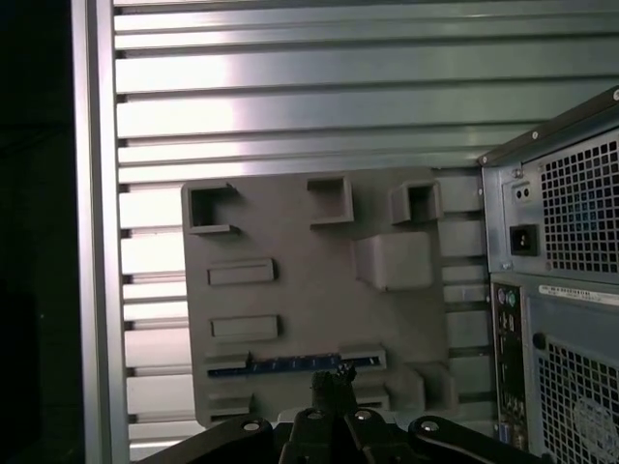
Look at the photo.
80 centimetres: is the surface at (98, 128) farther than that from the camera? Nope.
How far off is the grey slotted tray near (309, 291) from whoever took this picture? Approximately 32.4 centimetres.
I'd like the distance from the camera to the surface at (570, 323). Approximately 22.9 centimetres.
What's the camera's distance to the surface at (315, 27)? Approximately 33.9 centimetres.
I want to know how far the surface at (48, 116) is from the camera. Approximately 108.1 centimetres.
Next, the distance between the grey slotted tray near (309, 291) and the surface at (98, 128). Approximately 23.3 centimetres.
